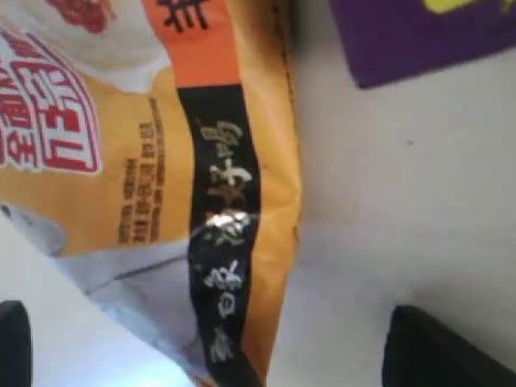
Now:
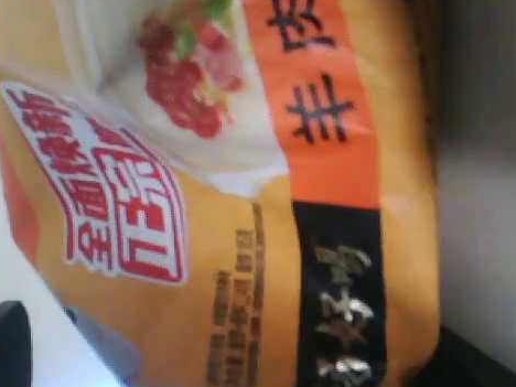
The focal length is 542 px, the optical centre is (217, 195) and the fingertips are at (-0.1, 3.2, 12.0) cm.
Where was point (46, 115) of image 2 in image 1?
out of view
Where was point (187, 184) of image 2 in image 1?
[94, 87]
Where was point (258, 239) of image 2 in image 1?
[157, 129]
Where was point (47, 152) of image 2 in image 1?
out of view
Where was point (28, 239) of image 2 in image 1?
out of view
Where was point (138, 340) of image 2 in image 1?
[61, 220]
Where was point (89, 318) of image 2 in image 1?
[20, 209]
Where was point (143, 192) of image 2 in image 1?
[59, 100]
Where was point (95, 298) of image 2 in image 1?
[24, 192]
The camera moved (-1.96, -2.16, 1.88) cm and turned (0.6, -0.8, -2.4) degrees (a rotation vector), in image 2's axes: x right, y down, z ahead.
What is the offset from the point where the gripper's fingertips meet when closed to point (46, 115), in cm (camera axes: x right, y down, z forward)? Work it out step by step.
Match in image 1: out of view, so can't triangulate
Depth: about 10.6 cm
Right of the camera = (x - centre x) * depth / focal length = (46 - 217) * 10.6 / 542 = -3.3 cm
Down from the camera = (y - centre y) * depth / focal length = (115 - 195) * 10.6 / 542 = -1.6 cm
From the fingertips = (right, down, depth) - fingertips = (-3.3, -1.6, 10.6) - (-0.1, 3.2, 12.0) = (-3.2, -4.8, -1.4) cm
Between the fingers? no
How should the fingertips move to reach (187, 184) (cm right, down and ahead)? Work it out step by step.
Match in image 1: (94, 87)
Lens distortion: small
Corrected for the turn = (94, 87) rotated by (-0.6, 0.8, 2.4) degrees = (107, 88)
Shift in y = 88 - 184 = -96 px
Pixels from centre = 88 - 195 = -107 px
Depth = (focal length * move down - pixels from centre * move ahead) / shift = (542 * (-2.16) - (-107) * 1.88) / (-96) = (-1170.72 - (-201.16)) / (-96) = -969.56 / (-96) = 10.1 cm
Right of the camera = (x - centre x) * depth / focal length = (187 - 217) * 10.1 / 542 = -0.6 cm
Down from the camera = (y - centre y) * depth / focal length = (184 - 195) * 10.1 / 542 = -0.2 cm
From the fingertips = (right, down, depth) - fingertips = (-0.6, -0.2, 10.1) - (-0.1, 3.2, 12.0) = (-0.5, -3.4, -1.9) cm
Between the fingers? no
